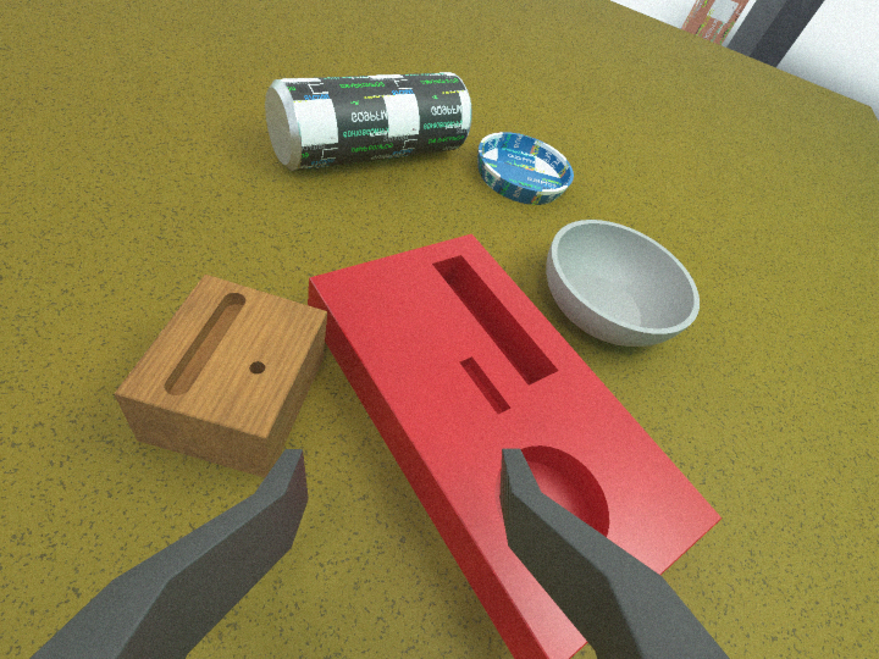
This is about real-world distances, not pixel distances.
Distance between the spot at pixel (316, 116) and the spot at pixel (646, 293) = 23.2 cm
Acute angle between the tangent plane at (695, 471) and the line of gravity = 90 degrees
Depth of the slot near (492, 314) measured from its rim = 2.3 cm
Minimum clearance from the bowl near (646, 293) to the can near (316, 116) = 11.0 cm
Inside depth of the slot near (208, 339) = 0.7 cm
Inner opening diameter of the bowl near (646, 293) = 8.5 cm
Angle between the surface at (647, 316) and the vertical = 51 degrees
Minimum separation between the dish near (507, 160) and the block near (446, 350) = 8.5 cm
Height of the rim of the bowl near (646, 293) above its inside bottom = 2.9 cm
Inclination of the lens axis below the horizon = 49 degrees
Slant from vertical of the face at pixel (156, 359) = 90 degrees
